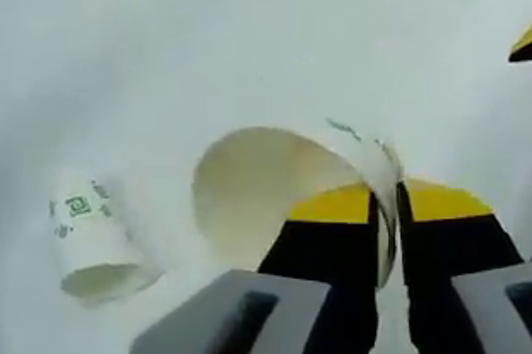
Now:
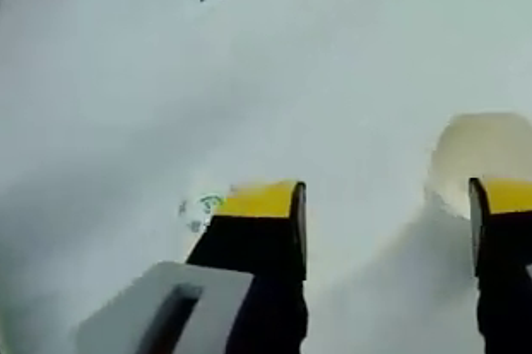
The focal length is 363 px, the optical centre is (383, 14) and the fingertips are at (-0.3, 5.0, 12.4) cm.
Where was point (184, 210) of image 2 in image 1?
[53, 212]
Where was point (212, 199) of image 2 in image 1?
[76, 200]
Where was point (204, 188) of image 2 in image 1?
[71, 188]
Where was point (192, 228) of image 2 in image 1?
[60, 233]
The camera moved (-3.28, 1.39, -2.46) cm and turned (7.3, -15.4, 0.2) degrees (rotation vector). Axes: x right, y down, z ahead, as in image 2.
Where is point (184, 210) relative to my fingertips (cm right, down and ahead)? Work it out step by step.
Match in image 1: (53, 212)
Lens distortion: too large to triangulate
Depth ≈ 20.2 cm
Right of the camera ≈ -14.2 cm
Down from the camera ≈ 14.0 cm
From the fingertips = (right, down, depth) - fingertips = (-14.2, 14.0, 20.2) - (-0.3, 5.0, 12.4) = (-13.9, 9.0, 7.8) cm
Between the fingers? no
